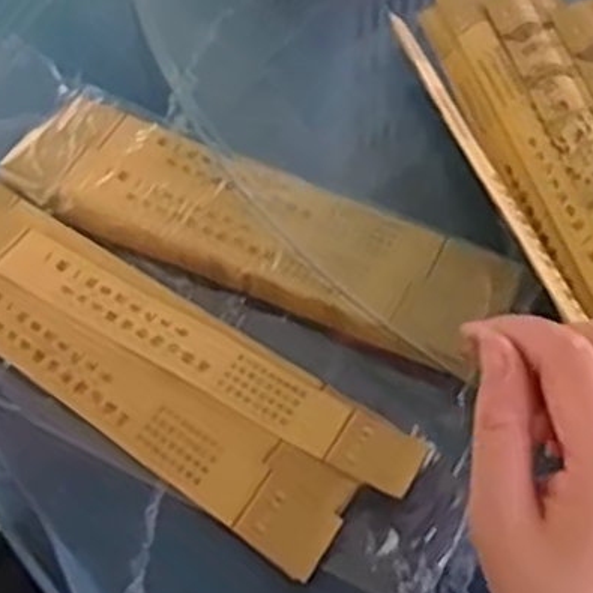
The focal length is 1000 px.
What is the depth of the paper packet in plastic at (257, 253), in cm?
52.2
